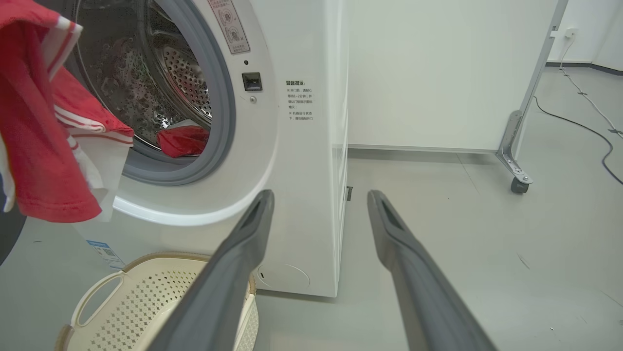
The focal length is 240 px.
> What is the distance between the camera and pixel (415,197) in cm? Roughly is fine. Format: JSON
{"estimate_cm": 74}
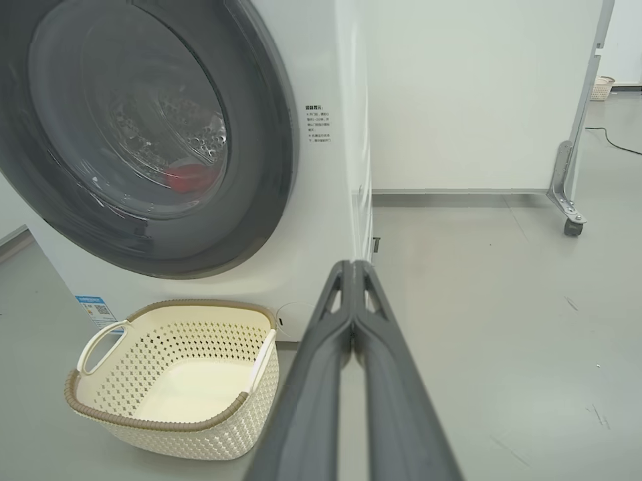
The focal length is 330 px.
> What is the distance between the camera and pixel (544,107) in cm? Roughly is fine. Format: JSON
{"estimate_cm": 80}
